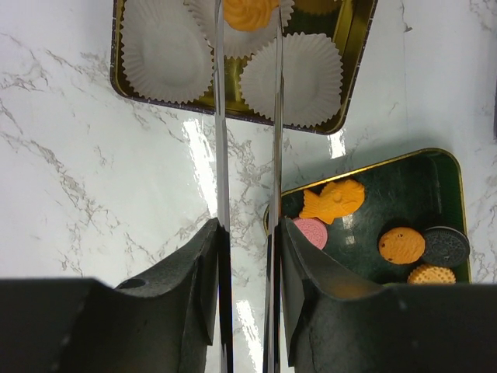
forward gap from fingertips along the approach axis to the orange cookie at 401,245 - 6.5 cm
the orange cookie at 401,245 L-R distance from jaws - 14.7 cm right
